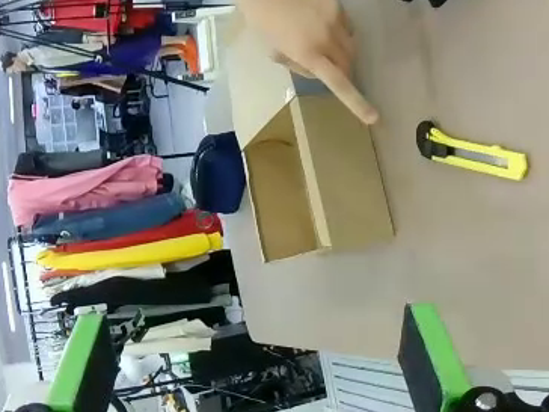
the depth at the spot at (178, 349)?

2212 millimeters.

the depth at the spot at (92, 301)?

2124 millimeters.

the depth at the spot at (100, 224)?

2183 millimeters.

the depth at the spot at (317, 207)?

609 millimeters.

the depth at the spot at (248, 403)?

3343 millimeters.

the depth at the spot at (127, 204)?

2277 millimeters.

